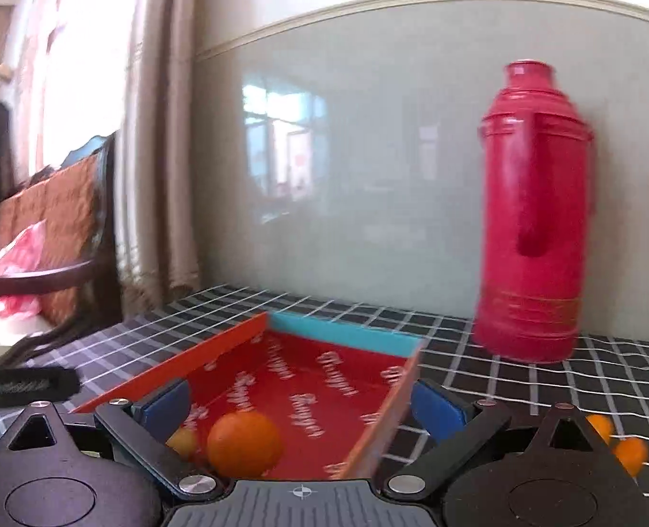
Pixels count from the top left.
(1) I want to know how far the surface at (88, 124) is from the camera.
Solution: That's 109.1cm.
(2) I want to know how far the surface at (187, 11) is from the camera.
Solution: That's 60.7cm.
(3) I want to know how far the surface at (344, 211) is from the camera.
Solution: That's 60.1cm.
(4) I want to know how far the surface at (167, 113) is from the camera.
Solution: That's 63.5cm.
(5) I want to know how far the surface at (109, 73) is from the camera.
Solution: That's 100.5cm.
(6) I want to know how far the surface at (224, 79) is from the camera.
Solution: That's 68.4cm.
